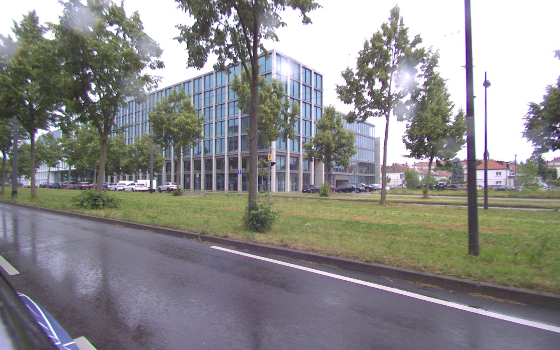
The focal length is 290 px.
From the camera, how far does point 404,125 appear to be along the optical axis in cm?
1599

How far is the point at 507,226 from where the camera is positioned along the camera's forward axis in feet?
32.3

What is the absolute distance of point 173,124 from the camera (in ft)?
89.0

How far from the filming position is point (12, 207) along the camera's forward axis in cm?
1800

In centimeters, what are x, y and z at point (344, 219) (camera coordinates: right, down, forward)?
(275, 179, 1175)

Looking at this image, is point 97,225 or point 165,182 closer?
point 97,225

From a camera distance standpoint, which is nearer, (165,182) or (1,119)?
(1,119)

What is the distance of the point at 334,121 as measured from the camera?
32.1 meters

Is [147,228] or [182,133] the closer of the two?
[147,228]

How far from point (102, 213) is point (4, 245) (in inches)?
230

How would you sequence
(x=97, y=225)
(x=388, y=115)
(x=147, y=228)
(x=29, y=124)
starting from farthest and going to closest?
(x=29, y=124)
(x=388, y=115)
(x=97, y=225)
(x=147, y=228)

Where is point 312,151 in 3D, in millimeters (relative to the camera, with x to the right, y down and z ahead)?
(4052, -2433, 31900)

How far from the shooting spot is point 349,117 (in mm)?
17887

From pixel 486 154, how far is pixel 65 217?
19202 mm

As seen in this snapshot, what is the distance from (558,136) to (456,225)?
57.6 feet

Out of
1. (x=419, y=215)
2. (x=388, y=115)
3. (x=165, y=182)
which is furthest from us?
(x=165, y=182)

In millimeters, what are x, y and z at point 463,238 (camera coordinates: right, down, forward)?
(4766, 1597, 7391)

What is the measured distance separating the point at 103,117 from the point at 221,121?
4653cm

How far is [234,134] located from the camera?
57.8 meters

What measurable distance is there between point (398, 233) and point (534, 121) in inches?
862

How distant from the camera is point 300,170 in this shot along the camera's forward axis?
56713 mm

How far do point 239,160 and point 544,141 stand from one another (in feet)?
144

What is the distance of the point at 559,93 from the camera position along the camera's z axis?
1978cm
